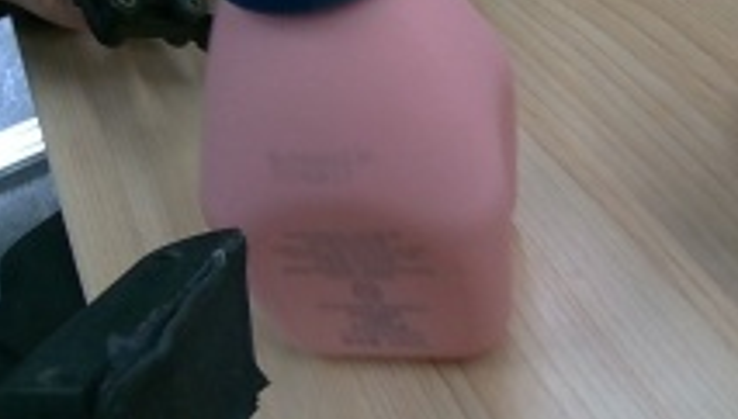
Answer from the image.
Tell me the distance from the viewpoint to the surface at (1,167).
50.9 in

Judge whether the surface at (216,289) lies more than 2.7 in away from the camera.
Yes

Please determine how far apart the surface at (1,167) and the surface at (341,292) are.
49.2 in

